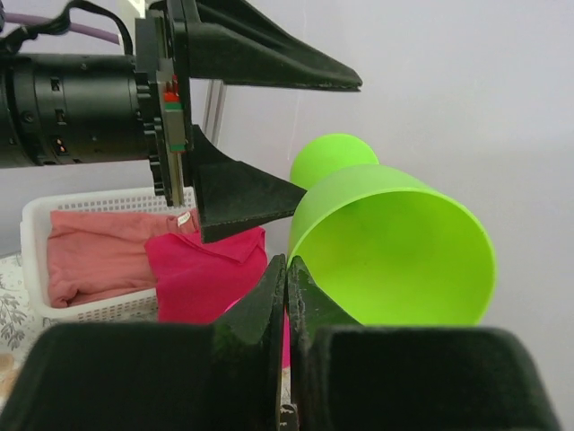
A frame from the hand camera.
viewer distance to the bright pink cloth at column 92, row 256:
60.3 cm
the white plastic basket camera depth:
56.9 cm
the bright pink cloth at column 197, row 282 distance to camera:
54.9 cm
